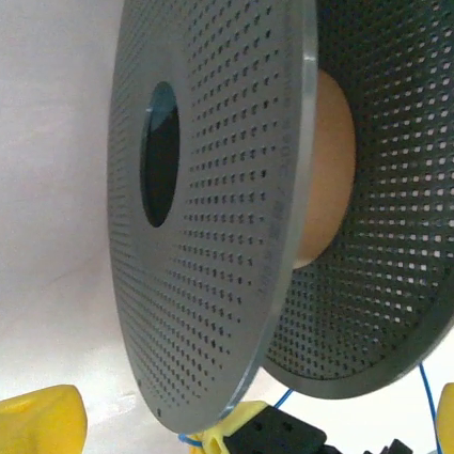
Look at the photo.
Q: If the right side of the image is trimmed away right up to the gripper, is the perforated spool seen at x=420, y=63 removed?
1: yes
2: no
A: 1
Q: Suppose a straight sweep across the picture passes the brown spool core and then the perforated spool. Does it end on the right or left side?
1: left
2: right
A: 2
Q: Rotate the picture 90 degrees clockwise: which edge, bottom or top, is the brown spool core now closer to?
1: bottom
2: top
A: 1
